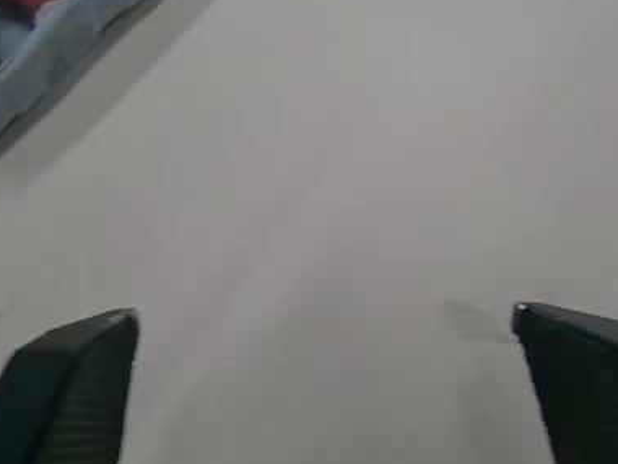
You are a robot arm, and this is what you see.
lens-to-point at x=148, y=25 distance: 21.2 cm
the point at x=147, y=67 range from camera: 20.1 cm
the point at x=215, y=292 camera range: 15.1 cm
